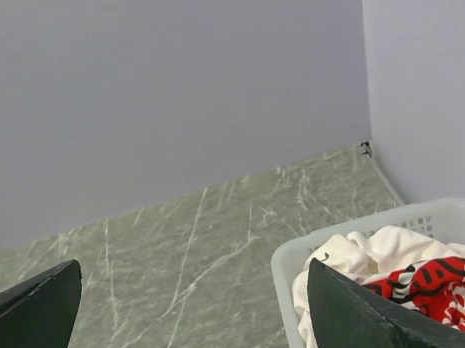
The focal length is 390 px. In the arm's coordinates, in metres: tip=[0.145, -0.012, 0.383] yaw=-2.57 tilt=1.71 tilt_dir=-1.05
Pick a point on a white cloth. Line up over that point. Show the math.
White cloth: pixel (365, 259)
Going straight down, the gripper lands: below the picture
Offset right in the picture ≈ 0.109 m
Offset up in the picture ≈ 0.233 m
Picture right, in the arm's axes = (cos(yaw), sin(yaw)) = (cos(-2.57), sin(-2.57)) = (-0.841, -0.541)
Picture up, in the arm's axes = (-sin(yaw), cos(yaw)) = (0.541, -0.841)
Move = offset right × picture right + offset up × picture up = 0.109 × (-0.841, -0.541) + 0.233 × (0.541, -0.841) = (0.034, -0.255) m
Target = tip + move = (0.145, -0.012) + (0.034, -0.255) = (0.179, -0.267) m
Distance to move = √(0.034² + (-0.255)²) = 0.257 m
Lined up before the move (within 0.02 m)? 0.257 ≥ 0.02, so no
